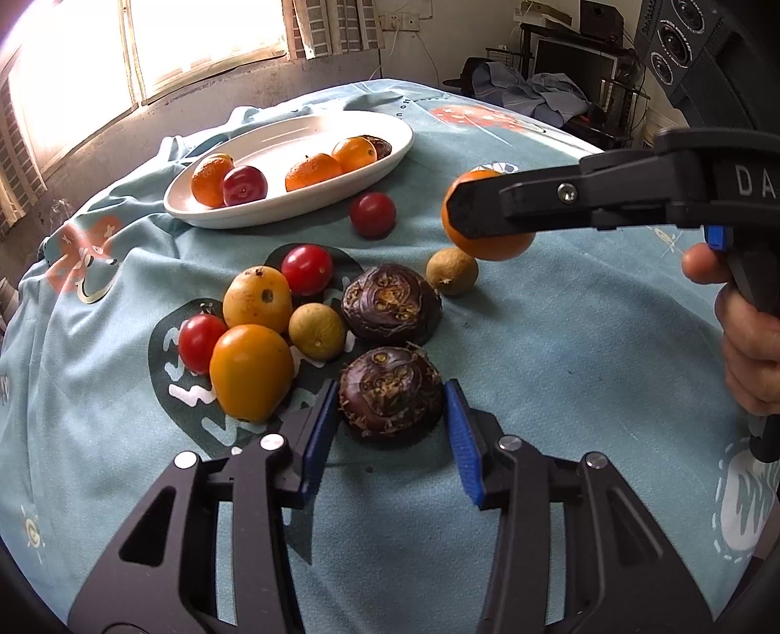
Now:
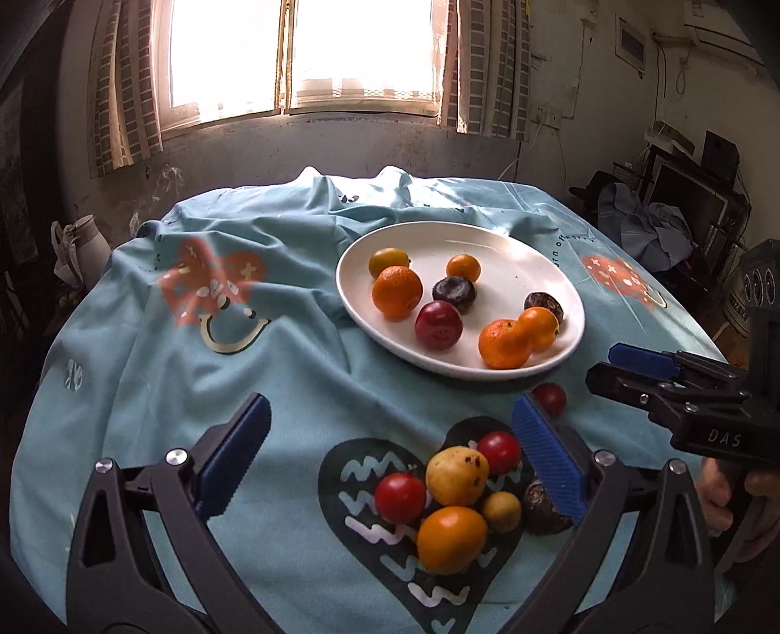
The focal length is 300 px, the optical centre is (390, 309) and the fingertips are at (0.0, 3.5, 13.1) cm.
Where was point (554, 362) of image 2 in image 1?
[363, 171]
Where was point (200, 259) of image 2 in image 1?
[72, 241]
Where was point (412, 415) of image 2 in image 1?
[220, 266]
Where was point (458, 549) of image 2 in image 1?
[237, 371]
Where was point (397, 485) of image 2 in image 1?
[191, 328]
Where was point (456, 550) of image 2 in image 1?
[235, 373]
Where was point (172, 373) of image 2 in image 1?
[55, 330]
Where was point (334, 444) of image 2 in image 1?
[158, 321]
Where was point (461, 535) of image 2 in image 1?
[237, 350]
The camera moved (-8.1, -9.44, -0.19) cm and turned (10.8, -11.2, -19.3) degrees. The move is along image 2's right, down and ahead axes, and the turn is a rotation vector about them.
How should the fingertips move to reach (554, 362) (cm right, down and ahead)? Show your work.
In image 1: (363, 171)
Lens distortion: too large to triangulate
Estimated depth ≈ 20.3 cm
Right of the camera ≈ 12.6 cm
Down from the camera ≈ 4.1 cm
From the fingertips = (right, down, depth) - fingertips = (12.6, 4.1, 20.3) - (0.0, 3.5, 13.1) = (12.6, 0.6, 7.2) cm
Is that point where the fingertips would close? no
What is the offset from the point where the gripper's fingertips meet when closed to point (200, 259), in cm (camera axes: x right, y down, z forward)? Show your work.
In image 1: (72, 241)
Lens distortion: too large to triangulate
Estimated depth ≈ 27.7 cm
Right of the camera ≈ -20.8 cm
Down from the camera ≈ -5.4 cm
From the fingertips = (right, down, depth) - fingertips = (-20.8, -5.4, 27.7) - (0.0, 3.5, 13.1) = (-20.8, -8.9, 14.6) cm
Is that point where the fingertips would close? no
